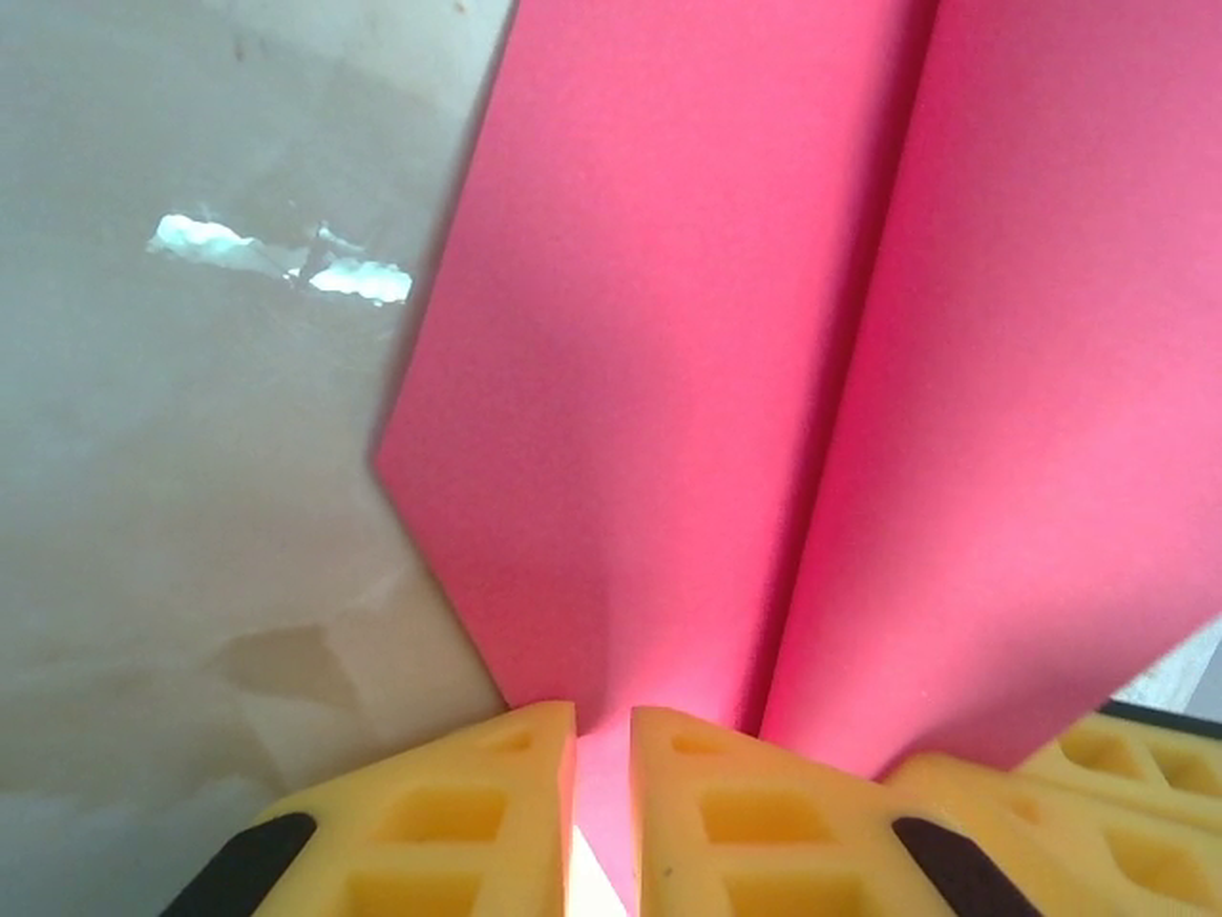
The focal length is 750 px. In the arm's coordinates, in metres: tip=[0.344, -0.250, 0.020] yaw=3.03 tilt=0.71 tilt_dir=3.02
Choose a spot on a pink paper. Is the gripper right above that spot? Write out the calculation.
Pink paper: pixel (600, 453)
Spot straight below the gripper: (597, 732)
Offset right in the image ≈ 0.002 m
Offset up in the image ≈ 0.038 m
Image right, in the arm's axes = (cos(yaw), sin(yaw)) = (cos(3.03), sin(3.03)) = (-0.994, 0.111)
Image up, in the arm's axes = (-sin(yaw), cos(yaw)) = (-0.111, -0.994)
Move = offset right × image right + offset up × image up = 0.002 × (-0.994, 0.111) + 0.038 × (-0.111, -0.994) = (-0.006, -0.038) m
Target = tip + move = (0.344, -0.250) + (-0.006, -0.038) = (0.338, -0.288) m
Distance to move = √((-0.006)² + (-0.038)²) = 0.038 m
Lined up (within 0.02 m)? 0.038 ≥ 0.02, so no
